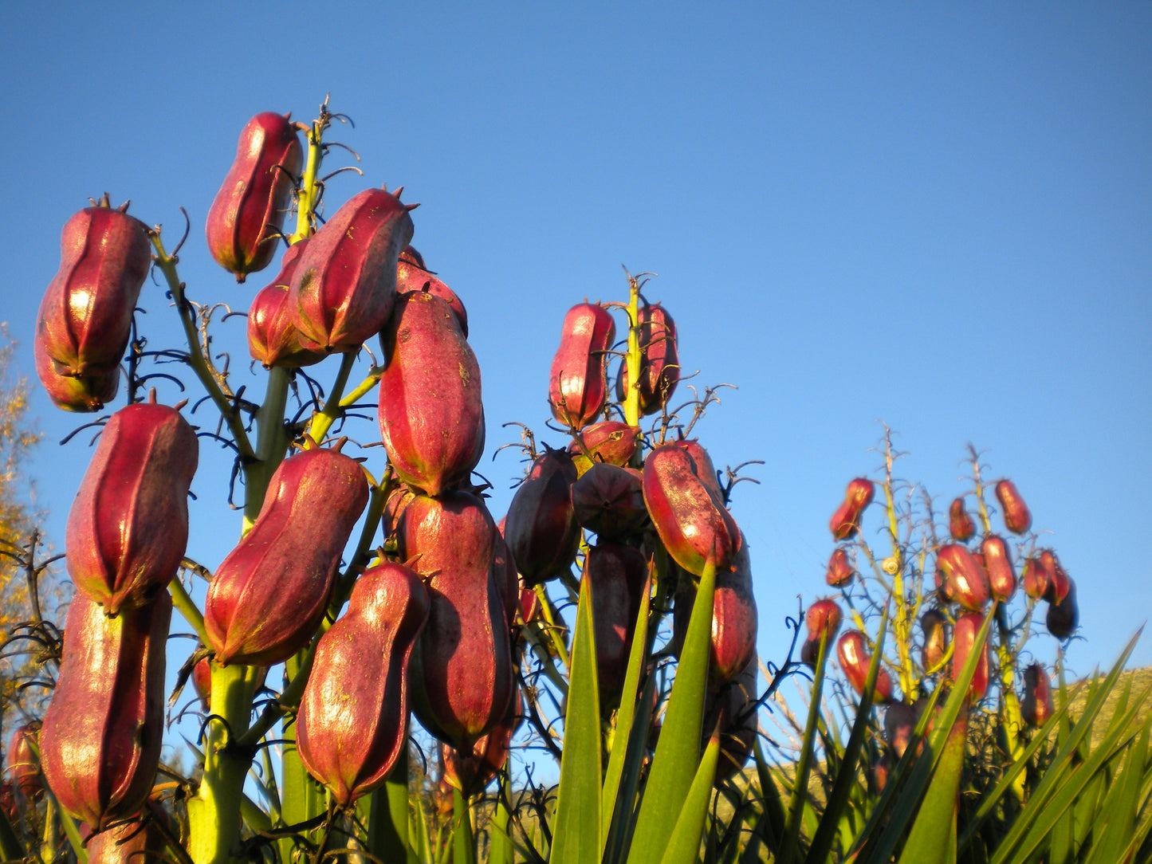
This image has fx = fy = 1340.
closer to camera (the cluster of seed pods at (946, 608) vs the spot at pixel (108, 610)) - the spot at pixel (108, 610)
depth of the red seed pod at (456, 618) - 31.1 centimeters
the spot at pixel (103, 504) camera depth - 29.1 centimeters
camera-to-spot at pixel (268, 627) distance - 29.0 centimeters
distance camera to the spot at pixel (351, 654) - 28.9 centimeters
line length the spot at pixel (108, 610) to the spot at pixel (351, 654) - 5.4 centimeters
true distance the spot at pixel (103, 504) to the cluster of seed pods at (946, 608) - 97.1 centimeters
